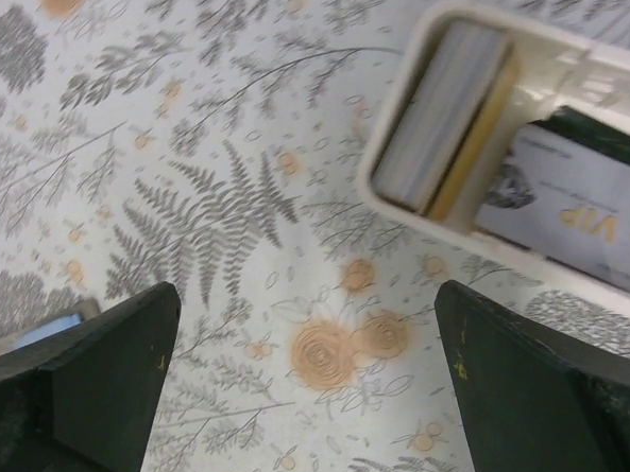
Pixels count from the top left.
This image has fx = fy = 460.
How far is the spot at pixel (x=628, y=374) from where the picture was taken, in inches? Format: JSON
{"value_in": 2.8}
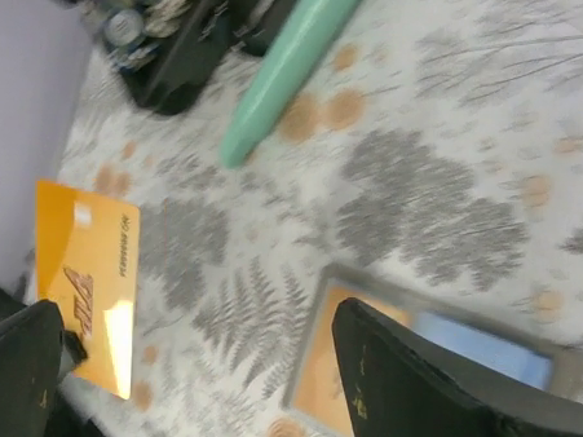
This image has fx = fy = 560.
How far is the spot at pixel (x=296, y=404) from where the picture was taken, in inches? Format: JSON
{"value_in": 14.5}
